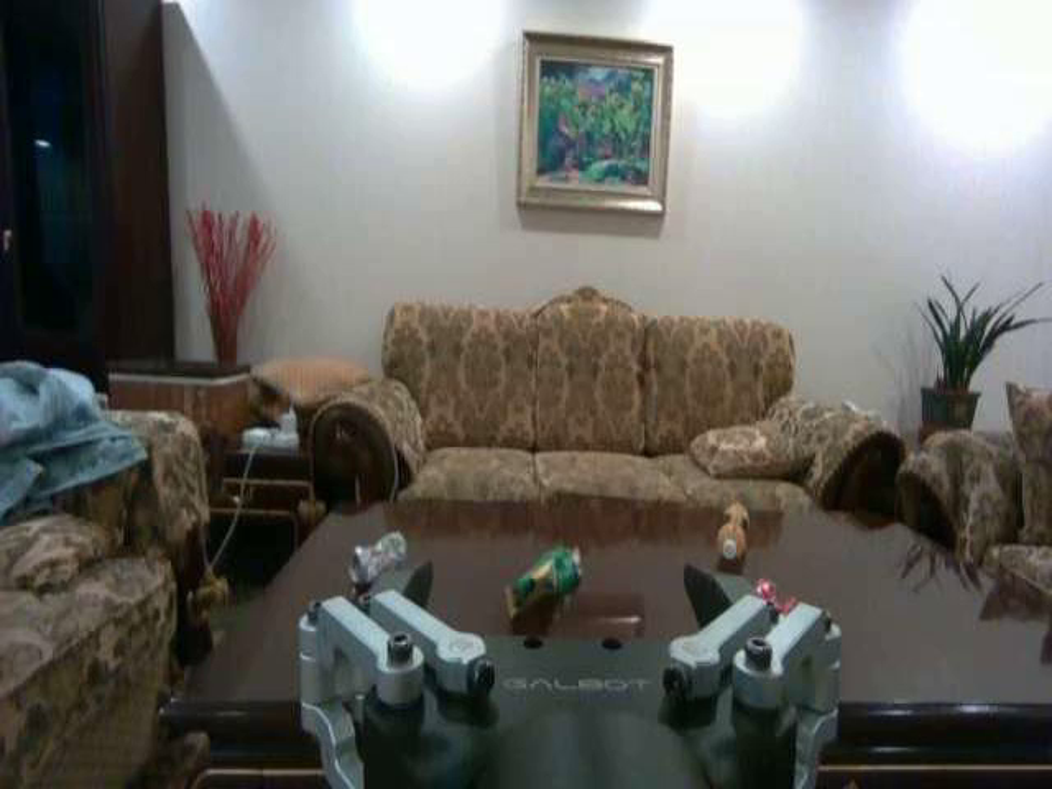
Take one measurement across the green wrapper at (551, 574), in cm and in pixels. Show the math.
Real size ≈ 16.5 cm
Edge pixels: (507, 597), (579, 561)
Apparent size = √((579 - 507)² + (597 - 561)²) = 80 px
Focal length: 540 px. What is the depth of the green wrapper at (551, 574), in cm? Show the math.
Depth = focal length × real size / apparent size = 540 × 16.5 / 80 = 111.4 cm
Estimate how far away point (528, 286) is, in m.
2.884
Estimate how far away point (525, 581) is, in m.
1.040
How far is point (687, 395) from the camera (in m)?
2.594
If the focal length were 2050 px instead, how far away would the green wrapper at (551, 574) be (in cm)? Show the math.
Depth = focal length × real size / apparent size = 2050 × 16.5 / 80 = 422.8 cm
